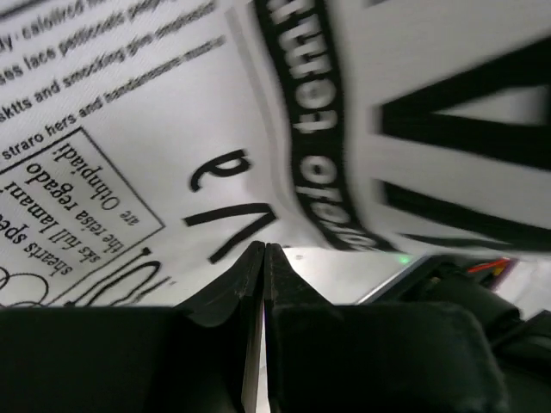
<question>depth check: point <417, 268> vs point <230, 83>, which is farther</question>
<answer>point <417, 268></answer>
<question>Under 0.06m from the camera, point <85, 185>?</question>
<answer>No</answer>
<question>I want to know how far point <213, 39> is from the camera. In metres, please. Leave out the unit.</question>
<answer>0.138</answer>
